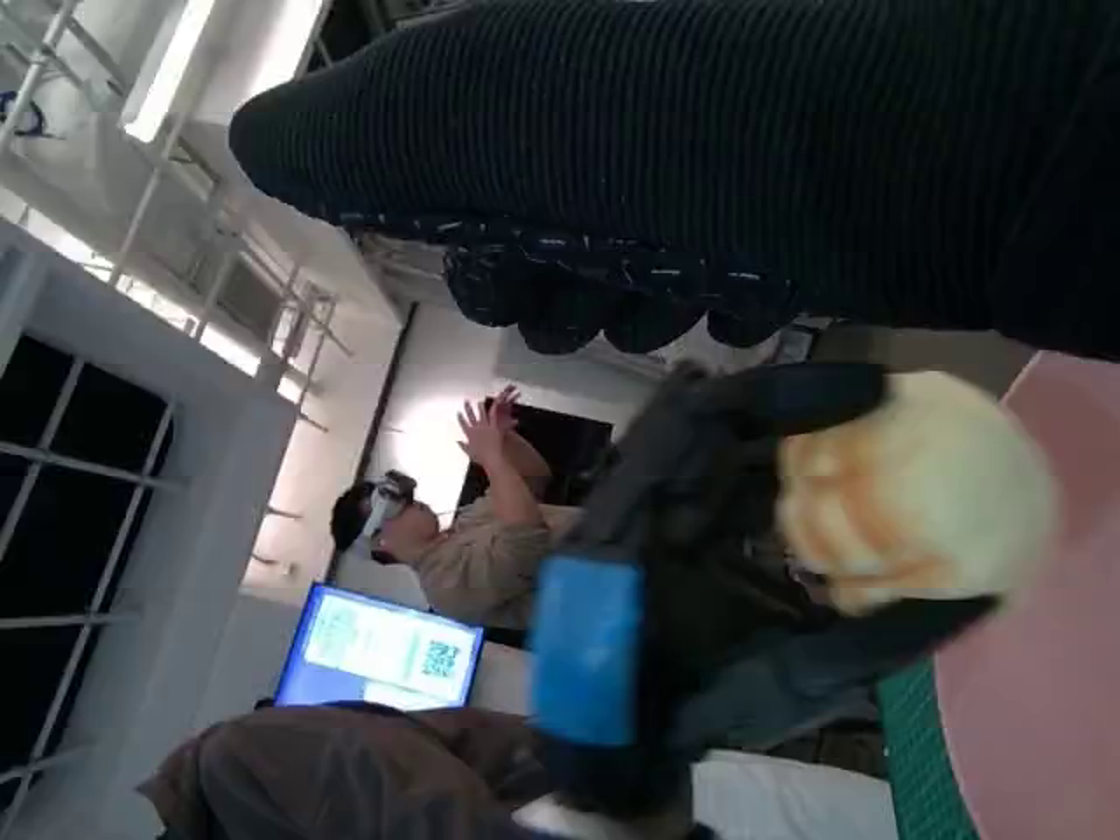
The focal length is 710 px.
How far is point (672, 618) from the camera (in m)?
0.169
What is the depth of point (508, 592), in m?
1.402
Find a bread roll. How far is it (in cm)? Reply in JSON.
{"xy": [928, 497], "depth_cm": 14.8}
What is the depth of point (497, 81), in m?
0.096
